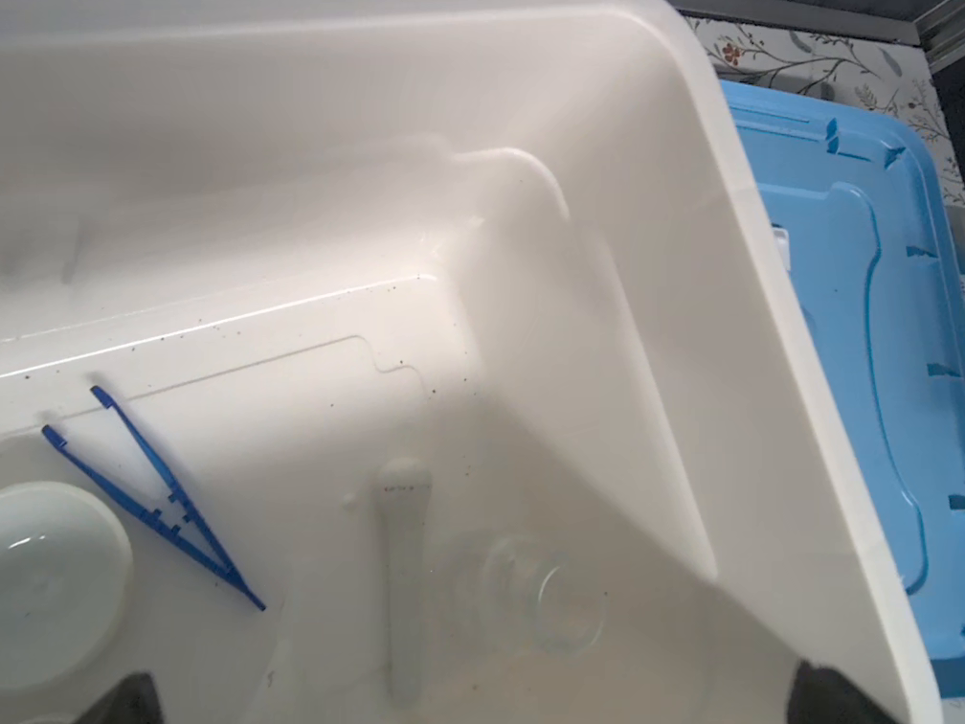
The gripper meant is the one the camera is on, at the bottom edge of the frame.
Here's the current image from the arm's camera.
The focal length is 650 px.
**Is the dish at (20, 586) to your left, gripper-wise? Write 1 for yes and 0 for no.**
1

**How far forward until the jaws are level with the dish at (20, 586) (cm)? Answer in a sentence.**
Moving straight along its axis, the tool tip reaches the level of the dish at (20, 586) after 10.5 centimetres.

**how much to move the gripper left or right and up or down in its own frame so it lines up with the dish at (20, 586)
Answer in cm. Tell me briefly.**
The gripper should go 15.7 centimetres left and 8.4 centimetres down.

